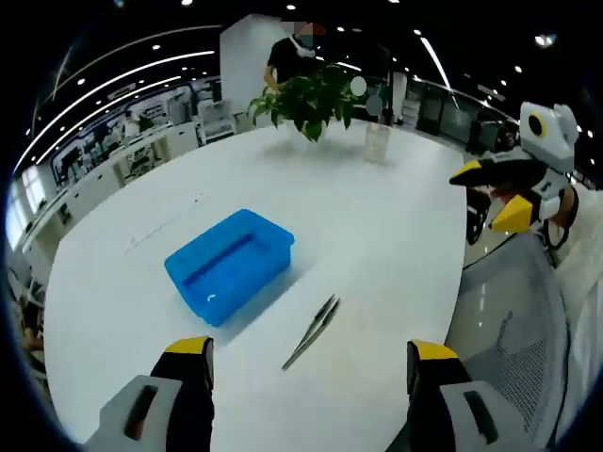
How far away does the blue rectangular container located at 230,263 sit from the point where this was shot?
Relative to the camera, the blue rectangular container located at 230,263 sits at a depth of 12 in.
Say which is more distant from the camera: the surface at 284,353 or the surface at 278,209.
Between the surface at 284,353 and the surface at 278,209, the object deeper in the scene is the surface at 278,209.
How much more distant than the surface at 329,370 is the surface at 481,216?
The depth of the surface at 481,216 exceeds that of the surface at 329,370 by 24 in.
